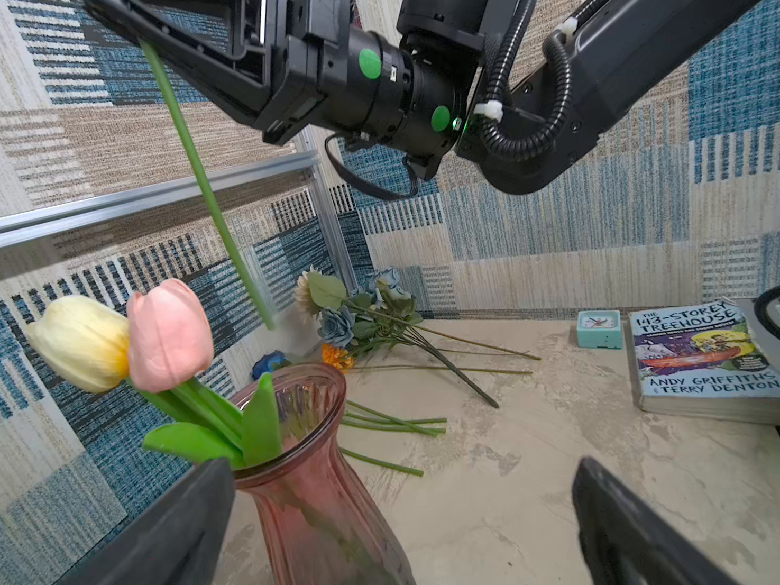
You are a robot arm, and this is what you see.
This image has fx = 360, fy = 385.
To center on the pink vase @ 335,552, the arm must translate left.
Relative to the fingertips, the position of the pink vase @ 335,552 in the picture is lower.
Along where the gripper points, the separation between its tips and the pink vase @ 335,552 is 2.8 inches.
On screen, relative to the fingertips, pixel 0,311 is higher.
